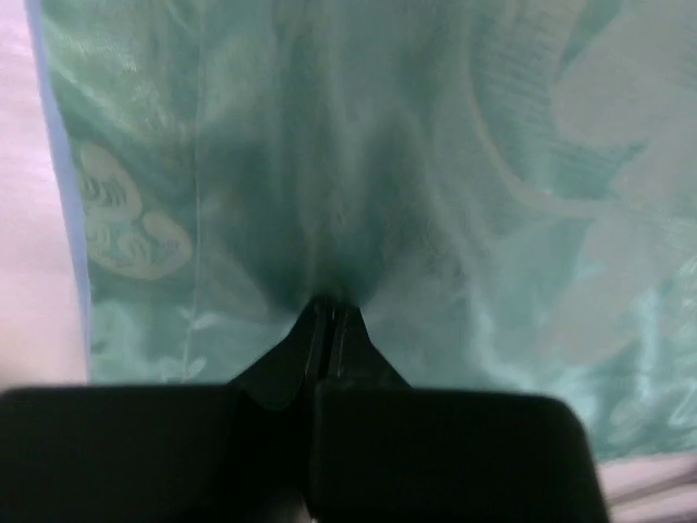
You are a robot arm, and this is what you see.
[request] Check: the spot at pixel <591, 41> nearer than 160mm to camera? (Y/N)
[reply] Y.
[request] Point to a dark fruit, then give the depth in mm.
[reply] I don't see any dark fruit in this image.
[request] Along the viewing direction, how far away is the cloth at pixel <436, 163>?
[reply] Looks like 125mm.
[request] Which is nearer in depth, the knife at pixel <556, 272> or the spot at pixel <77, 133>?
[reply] There isn't a knife in this view.
